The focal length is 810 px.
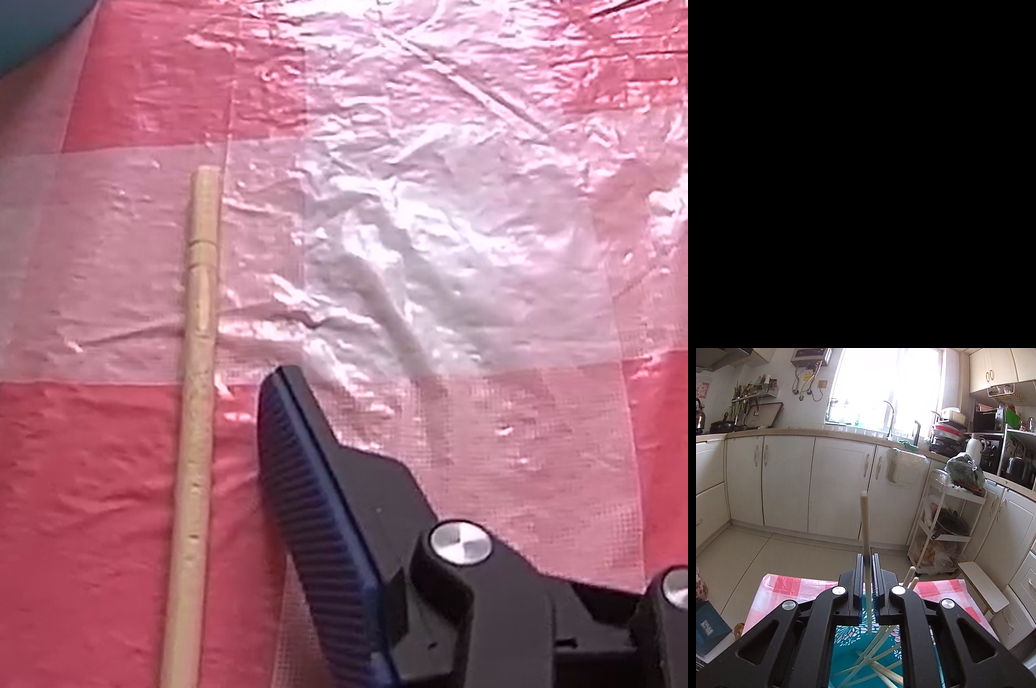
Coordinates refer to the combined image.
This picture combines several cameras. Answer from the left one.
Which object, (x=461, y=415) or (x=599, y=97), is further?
(x=599, y=97)

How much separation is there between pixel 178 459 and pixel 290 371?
0.024m

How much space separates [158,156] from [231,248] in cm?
3.1

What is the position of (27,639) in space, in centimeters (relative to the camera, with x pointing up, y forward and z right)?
(-4.8, 11.6, -4.6)

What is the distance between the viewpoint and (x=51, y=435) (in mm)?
134

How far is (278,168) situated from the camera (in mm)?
161

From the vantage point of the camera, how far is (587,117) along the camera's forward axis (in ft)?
0.527

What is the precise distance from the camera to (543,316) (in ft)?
0.456

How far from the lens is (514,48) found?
172 mm

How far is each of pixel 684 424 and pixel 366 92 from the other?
95mm

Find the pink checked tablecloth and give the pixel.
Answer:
[538, 100]

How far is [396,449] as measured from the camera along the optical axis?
0.130 metres

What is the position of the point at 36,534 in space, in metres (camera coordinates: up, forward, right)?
(-0.033, 0.125, -0.048)

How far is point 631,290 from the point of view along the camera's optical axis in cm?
14.0

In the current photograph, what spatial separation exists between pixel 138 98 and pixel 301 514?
0.364 feet

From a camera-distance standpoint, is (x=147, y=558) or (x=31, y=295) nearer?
(x=147, y=558)

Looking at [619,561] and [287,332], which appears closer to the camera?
[619,561]

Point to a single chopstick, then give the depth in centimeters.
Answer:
[191, 497], 12.7 centimeters

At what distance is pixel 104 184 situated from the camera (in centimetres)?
16.2
